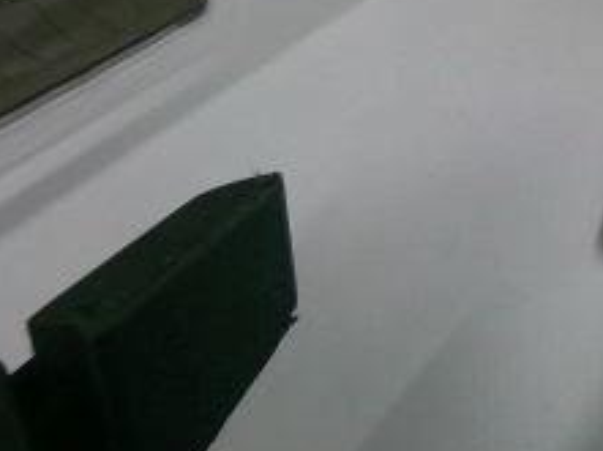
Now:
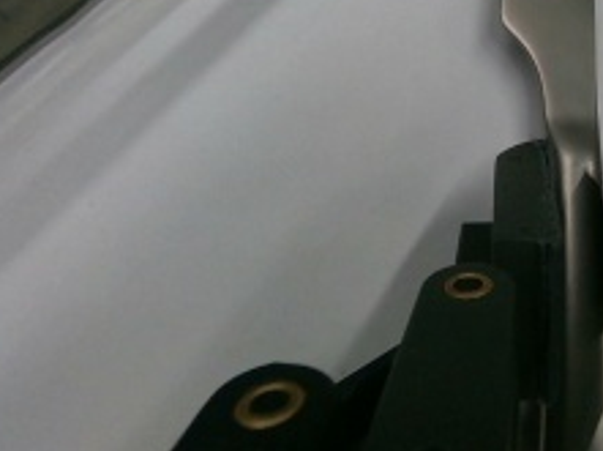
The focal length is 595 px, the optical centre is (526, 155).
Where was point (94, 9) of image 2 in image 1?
out of view
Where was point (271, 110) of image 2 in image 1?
out of view
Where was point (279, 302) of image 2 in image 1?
[481, 38]
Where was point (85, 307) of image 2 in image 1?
[386, 28]
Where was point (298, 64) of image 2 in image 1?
out of view
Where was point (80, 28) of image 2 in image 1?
out of view
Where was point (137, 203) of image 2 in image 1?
out of view
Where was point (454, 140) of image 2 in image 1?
out of view
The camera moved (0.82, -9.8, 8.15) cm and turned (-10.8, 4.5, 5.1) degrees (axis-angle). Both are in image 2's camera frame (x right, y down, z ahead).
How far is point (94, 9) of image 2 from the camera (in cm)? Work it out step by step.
Same point in image 1: out of view, so can't triangulate
Estimated depth ≈ 12.7 cm
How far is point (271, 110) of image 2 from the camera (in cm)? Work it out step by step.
Same point in image 1: out of view, so can't triangulate
Estimated depth ≈ 12.1 cm
